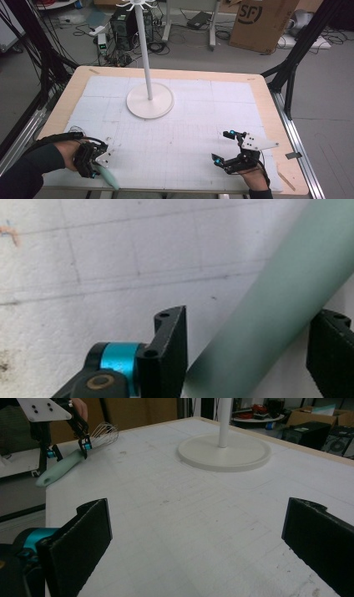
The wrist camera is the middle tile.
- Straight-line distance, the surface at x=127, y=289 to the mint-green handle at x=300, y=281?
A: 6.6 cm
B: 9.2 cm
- A: 6.6 cm
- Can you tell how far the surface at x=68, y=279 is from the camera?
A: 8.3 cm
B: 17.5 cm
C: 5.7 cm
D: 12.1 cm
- D: 12.1 cm
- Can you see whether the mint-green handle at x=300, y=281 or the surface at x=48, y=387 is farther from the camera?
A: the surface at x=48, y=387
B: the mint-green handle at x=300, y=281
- A: the surface at x=48, y=387
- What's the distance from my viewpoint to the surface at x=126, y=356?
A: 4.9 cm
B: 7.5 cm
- B: 7.5 cm
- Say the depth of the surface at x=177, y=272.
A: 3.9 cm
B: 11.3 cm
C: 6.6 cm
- B: 11.3 cm
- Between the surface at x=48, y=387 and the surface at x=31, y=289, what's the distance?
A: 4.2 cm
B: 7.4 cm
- A: 4.2 cm
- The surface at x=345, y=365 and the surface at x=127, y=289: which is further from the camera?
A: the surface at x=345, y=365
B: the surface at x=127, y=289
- B: the surface at x=127, y=289
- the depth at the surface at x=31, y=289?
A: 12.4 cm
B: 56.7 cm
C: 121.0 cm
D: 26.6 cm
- A: 12.4 cm
